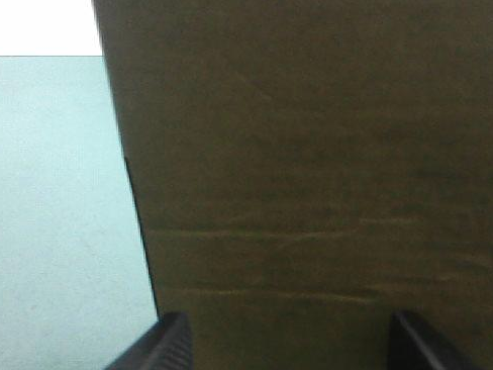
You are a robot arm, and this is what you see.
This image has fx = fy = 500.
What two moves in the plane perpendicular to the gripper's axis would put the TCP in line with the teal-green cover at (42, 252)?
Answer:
Left 220 millimeters, down 117 millimeters
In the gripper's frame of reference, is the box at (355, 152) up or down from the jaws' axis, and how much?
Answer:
Up 46 millimeters
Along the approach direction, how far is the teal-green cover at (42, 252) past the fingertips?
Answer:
311 millimeters
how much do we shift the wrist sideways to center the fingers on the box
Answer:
Right 13 millimeters
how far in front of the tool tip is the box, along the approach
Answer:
9 millimeters
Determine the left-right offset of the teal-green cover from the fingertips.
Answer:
Left 220 millimeters
